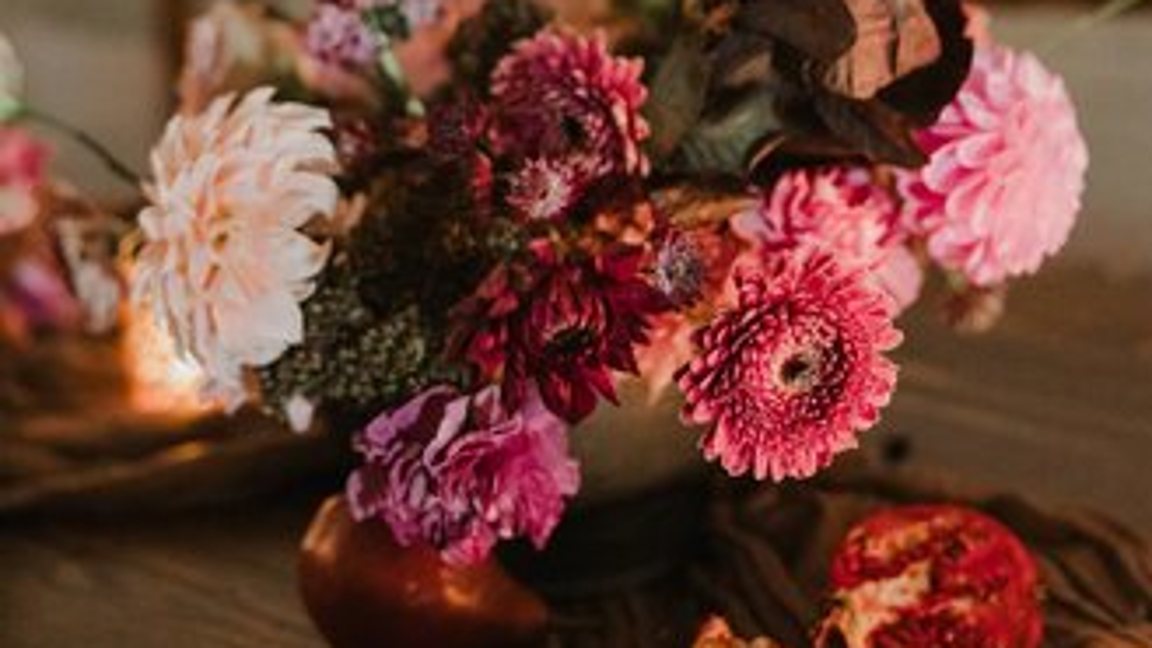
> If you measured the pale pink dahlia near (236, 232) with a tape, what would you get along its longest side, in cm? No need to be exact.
The longest measurement of the pale pink dahlia near (236, 232) is around 10 cm.
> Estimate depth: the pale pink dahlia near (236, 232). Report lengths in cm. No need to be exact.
The pale pink dahlia near (236, 232) has a depth from the camera of 107 cm.
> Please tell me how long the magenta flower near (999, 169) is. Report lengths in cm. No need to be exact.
The overall length of the magenta flower near (999, 169) works out to 8 cm.
